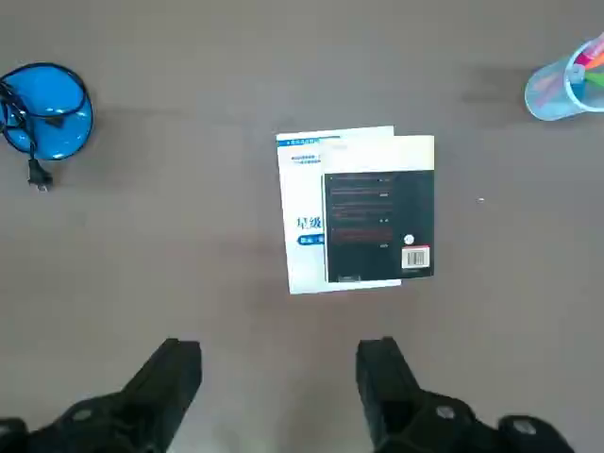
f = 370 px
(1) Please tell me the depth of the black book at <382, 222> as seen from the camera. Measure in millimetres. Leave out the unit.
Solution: 533
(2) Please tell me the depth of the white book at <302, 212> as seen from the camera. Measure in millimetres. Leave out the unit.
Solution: 540
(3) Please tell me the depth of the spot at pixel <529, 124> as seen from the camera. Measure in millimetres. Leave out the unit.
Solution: 566
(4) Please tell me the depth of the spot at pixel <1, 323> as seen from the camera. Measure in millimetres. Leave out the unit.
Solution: 609
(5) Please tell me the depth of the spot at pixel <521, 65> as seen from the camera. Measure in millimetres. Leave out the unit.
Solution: 553
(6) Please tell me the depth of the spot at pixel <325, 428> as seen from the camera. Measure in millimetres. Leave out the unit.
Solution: 642
